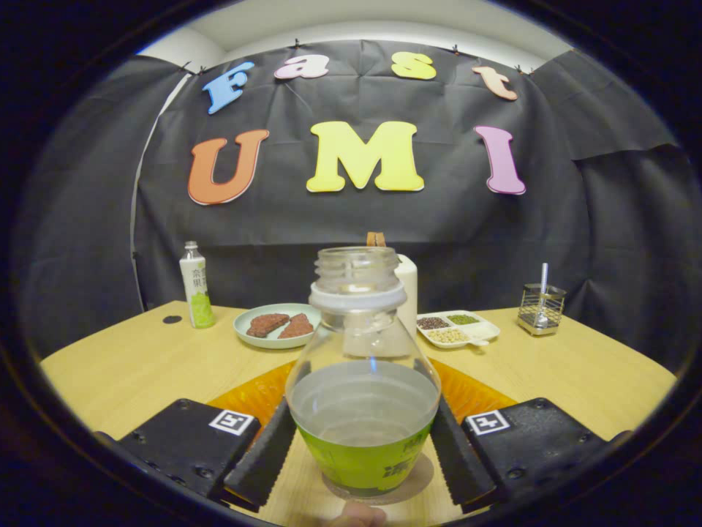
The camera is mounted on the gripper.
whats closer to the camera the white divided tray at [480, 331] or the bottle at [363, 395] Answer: bottle
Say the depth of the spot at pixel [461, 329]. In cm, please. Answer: 39.9
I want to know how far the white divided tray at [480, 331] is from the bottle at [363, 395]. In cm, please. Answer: 40.4
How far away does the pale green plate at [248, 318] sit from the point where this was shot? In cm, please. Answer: 47.9
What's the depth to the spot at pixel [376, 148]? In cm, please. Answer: 60.0
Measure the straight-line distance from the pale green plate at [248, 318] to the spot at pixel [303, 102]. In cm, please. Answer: 77.5
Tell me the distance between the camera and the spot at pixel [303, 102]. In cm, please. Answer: 60.3
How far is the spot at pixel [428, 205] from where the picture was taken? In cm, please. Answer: 60.4
